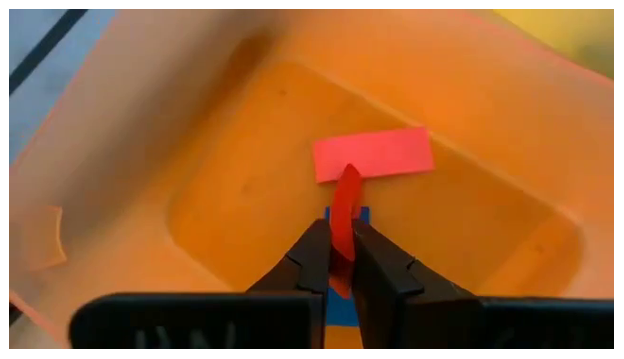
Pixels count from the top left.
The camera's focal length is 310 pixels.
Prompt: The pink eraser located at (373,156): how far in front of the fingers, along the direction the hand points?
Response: 0.032m

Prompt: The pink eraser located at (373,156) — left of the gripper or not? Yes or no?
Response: no

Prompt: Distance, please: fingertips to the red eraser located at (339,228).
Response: 0.009m

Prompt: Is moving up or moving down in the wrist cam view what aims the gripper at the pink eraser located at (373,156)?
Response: up

